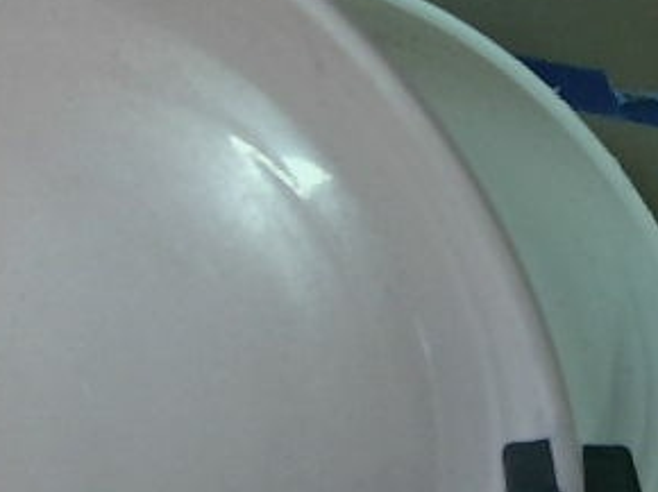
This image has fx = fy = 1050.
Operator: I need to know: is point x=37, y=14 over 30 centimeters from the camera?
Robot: nope
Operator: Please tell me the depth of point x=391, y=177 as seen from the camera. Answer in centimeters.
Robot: Approximately 15.4 centimeters.
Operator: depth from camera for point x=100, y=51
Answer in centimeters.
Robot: Around 17.5 centimeters.
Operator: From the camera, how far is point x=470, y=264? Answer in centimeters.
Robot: Looks like 15.2 centimeters.
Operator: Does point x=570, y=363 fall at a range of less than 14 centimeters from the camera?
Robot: nope
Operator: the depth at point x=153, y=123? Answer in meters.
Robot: 0.178 meters or so.
